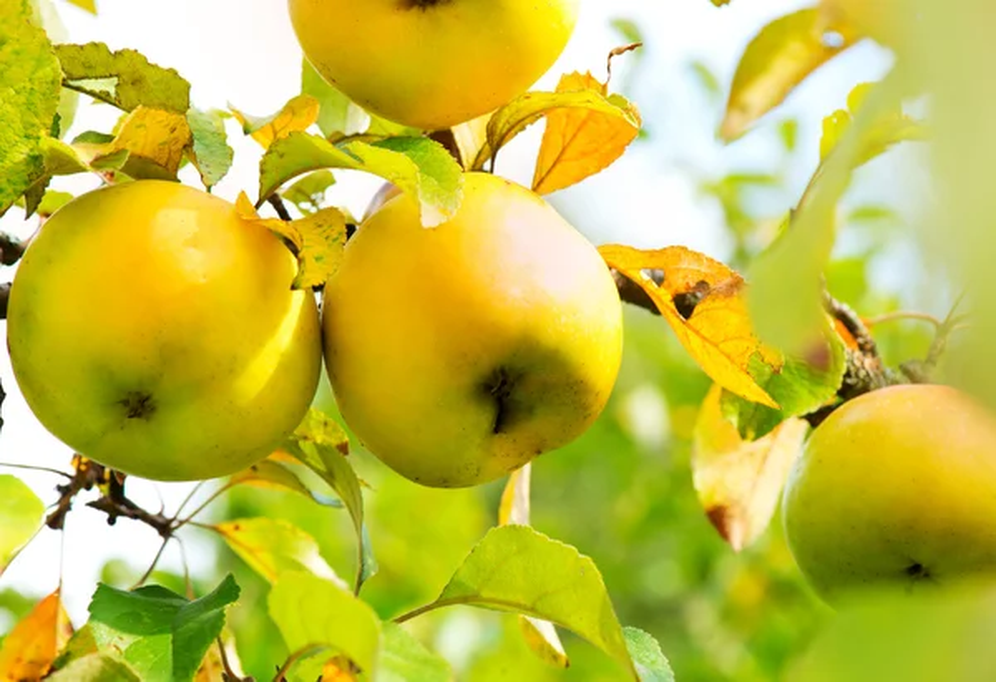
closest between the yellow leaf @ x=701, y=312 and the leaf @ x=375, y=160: the leaf
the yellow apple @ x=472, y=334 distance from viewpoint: 18 inches
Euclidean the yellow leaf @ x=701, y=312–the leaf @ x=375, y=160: 5 inches
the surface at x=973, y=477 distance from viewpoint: 21 inches
